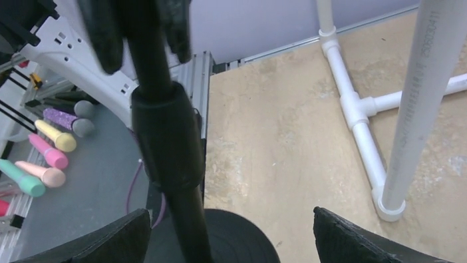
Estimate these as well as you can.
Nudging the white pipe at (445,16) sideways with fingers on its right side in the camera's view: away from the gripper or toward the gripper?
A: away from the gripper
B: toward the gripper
B
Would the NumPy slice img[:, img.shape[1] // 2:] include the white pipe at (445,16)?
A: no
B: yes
B
